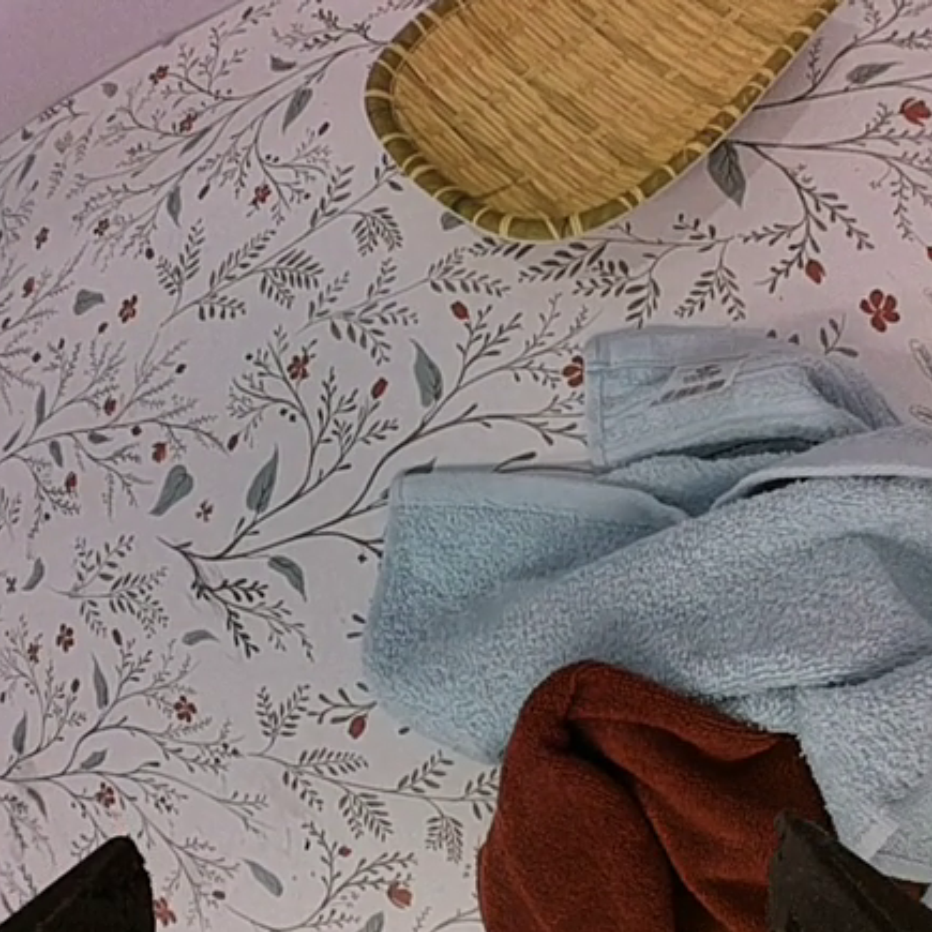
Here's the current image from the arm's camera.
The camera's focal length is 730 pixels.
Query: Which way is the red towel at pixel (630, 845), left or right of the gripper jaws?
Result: right
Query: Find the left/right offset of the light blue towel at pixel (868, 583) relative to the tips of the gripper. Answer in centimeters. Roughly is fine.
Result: right by 12 centimeters
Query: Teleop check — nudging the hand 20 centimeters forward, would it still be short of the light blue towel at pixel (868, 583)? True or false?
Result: false
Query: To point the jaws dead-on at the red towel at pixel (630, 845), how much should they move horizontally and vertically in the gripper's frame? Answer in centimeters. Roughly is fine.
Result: right by 5 centimeters, down by 8 centimeters
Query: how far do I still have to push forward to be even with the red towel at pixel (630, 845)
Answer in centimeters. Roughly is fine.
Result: 7 centimeters
